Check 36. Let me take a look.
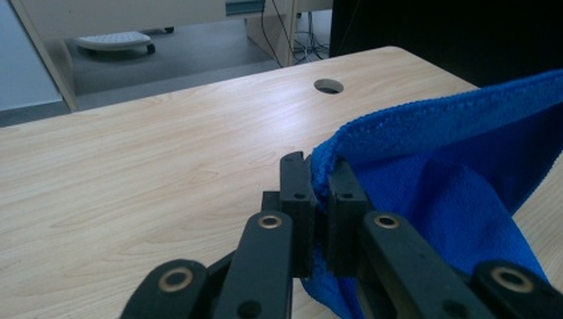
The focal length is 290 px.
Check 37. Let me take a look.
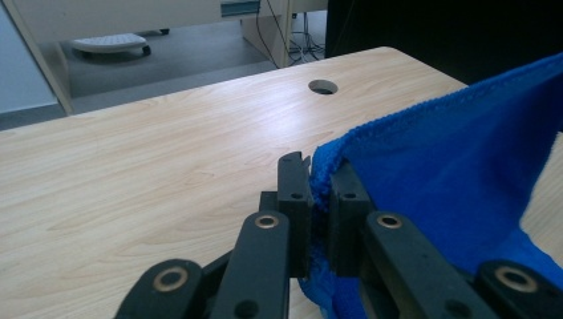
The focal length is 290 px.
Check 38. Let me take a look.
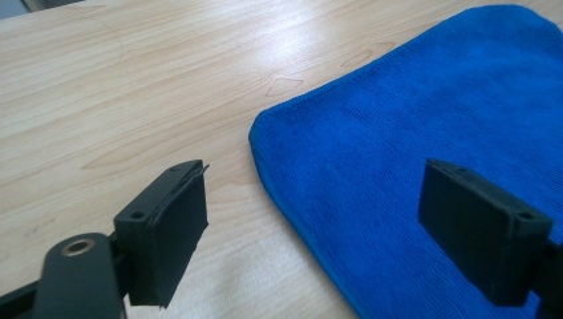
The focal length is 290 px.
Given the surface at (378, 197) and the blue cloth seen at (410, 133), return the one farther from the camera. The blue cloth seen at (410, 133)
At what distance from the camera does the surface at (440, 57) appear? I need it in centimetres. About 23.6 cm
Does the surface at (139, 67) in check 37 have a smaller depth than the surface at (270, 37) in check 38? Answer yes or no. No
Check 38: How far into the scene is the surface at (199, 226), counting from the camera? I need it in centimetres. About 9.2 cm
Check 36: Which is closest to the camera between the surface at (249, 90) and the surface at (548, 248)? The surface at (548, 248)
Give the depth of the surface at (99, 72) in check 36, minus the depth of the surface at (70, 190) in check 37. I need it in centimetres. 125.7 cm
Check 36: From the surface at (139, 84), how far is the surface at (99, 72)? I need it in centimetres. About 26.8 cm
